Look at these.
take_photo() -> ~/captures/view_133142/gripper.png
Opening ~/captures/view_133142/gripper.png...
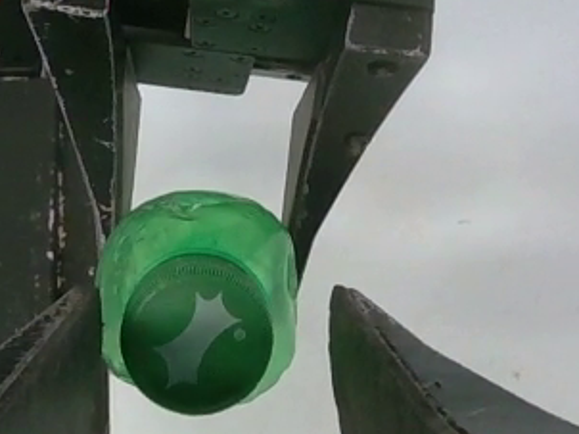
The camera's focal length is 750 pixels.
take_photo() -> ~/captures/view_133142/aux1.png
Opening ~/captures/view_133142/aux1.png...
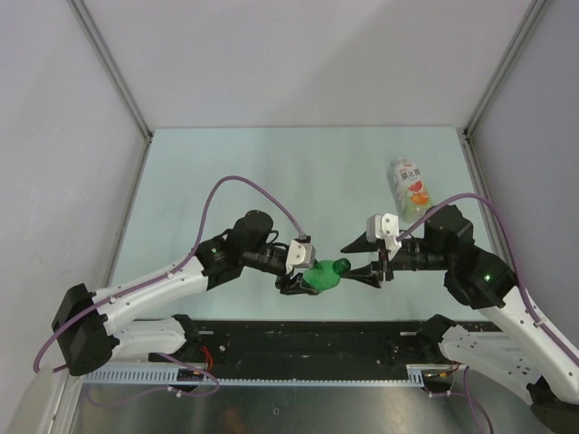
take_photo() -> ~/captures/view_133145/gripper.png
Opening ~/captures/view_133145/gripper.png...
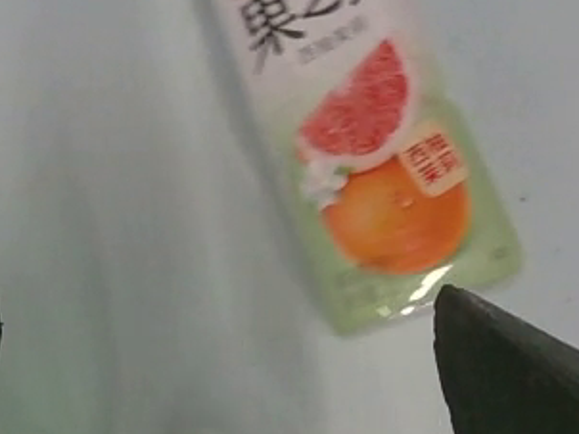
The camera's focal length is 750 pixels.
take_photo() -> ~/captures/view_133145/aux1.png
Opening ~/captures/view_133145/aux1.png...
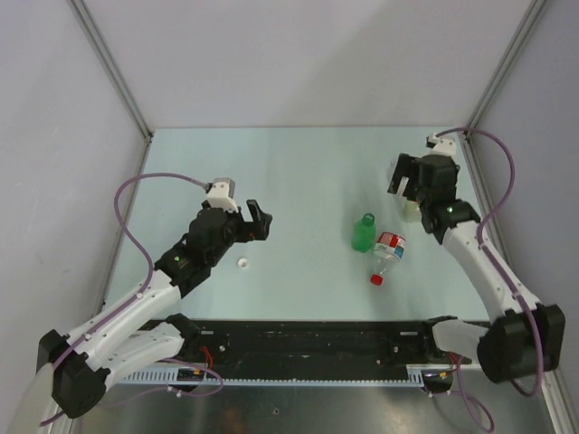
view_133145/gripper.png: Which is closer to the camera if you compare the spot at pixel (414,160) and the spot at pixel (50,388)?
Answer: the spot at pixel (414,160)
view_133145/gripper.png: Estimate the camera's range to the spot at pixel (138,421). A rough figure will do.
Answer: 34cm
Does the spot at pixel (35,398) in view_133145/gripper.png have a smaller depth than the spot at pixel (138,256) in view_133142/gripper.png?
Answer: no
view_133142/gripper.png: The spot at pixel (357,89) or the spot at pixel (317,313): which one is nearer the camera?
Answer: the spot at pixel (357,89)
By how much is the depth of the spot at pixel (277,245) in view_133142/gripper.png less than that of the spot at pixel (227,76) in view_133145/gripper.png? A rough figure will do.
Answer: 18cm
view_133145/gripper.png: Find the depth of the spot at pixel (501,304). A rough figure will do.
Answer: 35cm
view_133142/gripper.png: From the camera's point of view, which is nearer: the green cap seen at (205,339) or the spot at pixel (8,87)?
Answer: the green cap seen at (205,339)
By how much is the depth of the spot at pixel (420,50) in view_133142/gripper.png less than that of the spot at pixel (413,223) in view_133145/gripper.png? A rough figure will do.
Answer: 9cm
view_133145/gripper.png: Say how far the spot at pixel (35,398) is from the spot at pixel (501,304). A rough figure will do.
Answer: 22cm
